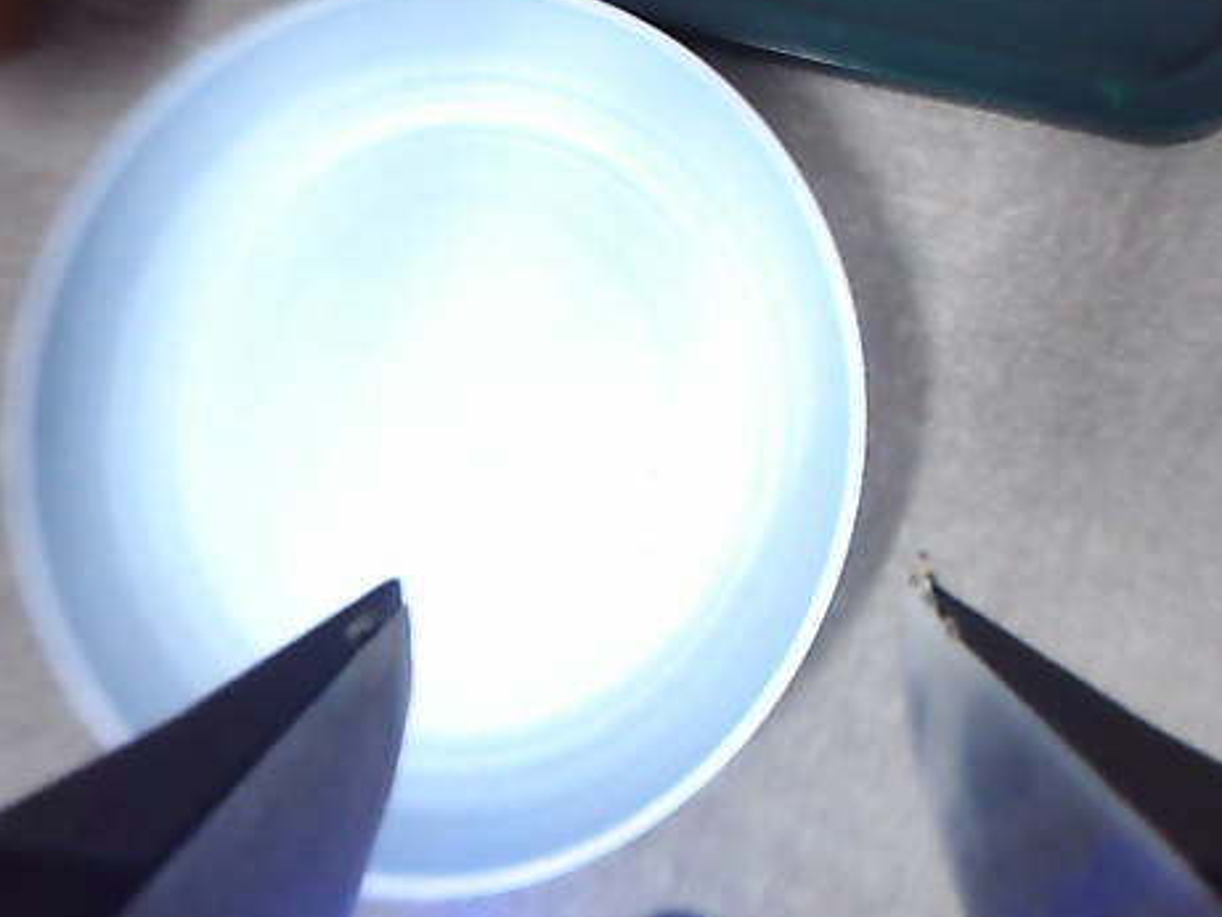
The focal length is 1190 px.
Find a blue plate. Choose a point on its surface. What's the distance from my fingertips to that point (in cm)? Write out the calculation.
Where the fingertips would meet: at (656, 611), depth: about 13.4 cm
Blue plate: at (438, 414), depth: about 28.1 cm
Forward = object depth - fingertip depth = 28.1 - 13.4 = 14.7 cm
Right of the fingertips: about -5.1 cm
Down from the fingertips: about -1.8 cm
Distance = sqrt(forward^2 + right^2 + down^2) = sqrt(14.7^2 + (-5.1)^2 + (-1.8)^2) = 15.7 cm
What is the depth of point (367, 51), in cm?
28.7
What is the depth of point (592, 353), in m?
0.274
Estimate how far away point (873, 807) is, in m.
0.254
